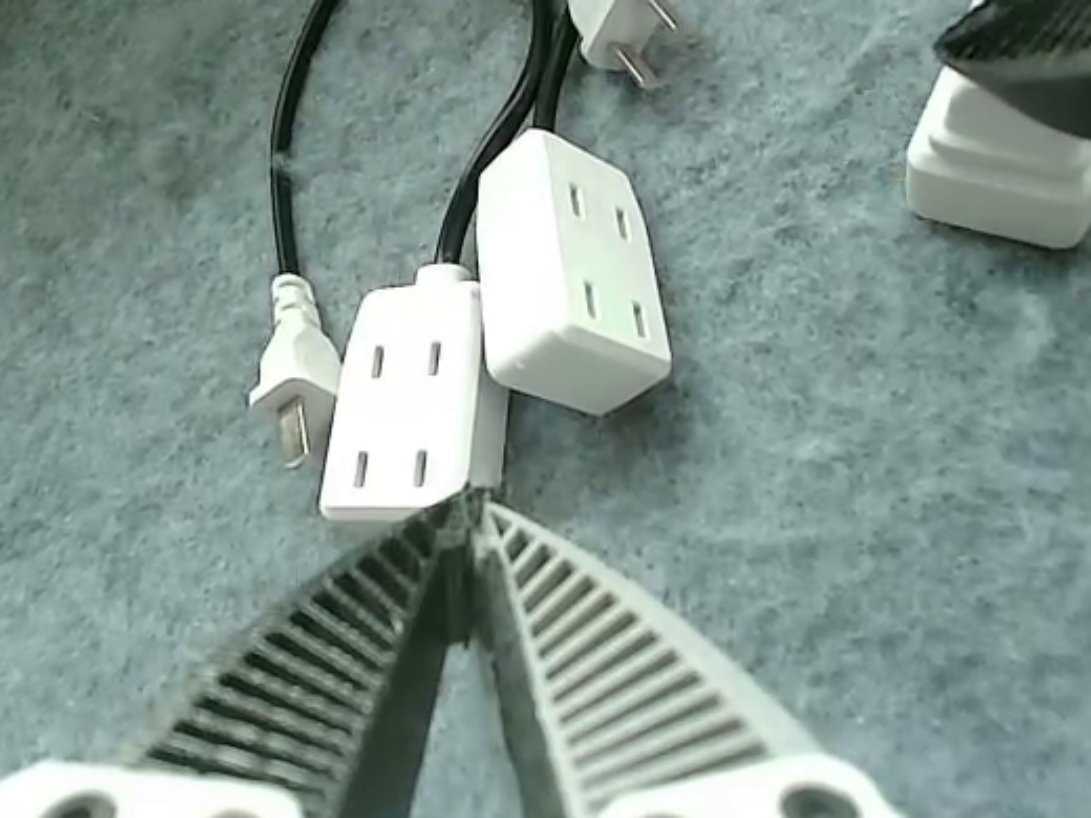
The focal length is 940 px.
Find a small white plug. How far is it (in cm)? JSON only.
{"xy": [301, 363], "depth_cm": 19.0}
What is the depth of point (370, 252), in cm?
21.9
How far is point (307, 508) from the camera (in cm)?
19.9
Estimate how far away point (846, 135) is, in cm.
18.4
